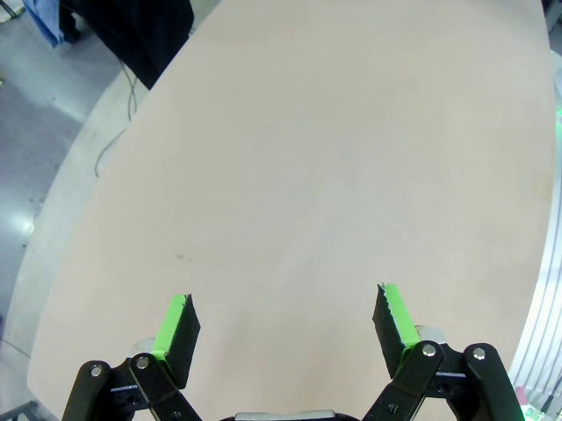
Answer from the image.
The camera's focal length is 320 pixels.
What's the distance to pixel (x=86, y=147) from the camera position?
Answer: 1.546 metres
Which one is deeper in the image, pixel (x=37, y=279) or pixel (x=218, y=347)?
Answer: Pixel (x=37, y=279)
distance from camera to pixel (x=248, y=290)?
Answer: 0.350 metres
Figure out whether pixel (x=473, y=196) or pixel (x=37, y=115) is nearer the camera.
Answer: Pixel (x=473, y=196)
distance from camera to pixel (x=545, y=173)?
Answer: 0.350 metres
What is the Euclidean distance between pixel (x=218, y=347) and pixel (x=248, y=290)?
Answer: 0.076 metres
